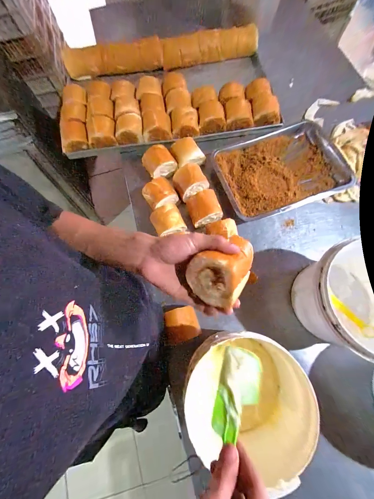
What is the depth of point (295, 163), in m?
0.583
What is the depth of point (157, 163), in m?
0.586
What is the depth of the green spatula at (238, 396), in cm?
25.2
